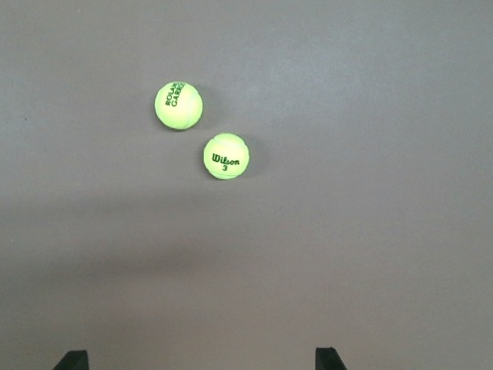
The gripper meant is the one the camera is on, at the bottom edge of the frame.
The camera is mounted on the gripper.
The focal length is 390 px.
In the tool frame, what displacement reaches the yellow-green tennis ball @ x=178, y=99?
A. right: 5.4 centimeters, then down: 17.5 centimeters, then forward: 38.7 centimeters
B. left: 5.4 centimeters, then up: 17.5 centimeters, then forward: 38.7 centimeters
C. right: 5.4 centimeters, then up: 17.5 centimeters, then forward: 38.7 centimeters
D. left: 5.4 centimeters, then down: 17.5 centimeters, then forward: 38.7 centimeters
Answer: B.
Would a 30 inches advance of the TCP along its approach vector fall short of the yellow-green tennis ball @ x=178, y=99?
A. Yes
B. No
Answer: B.
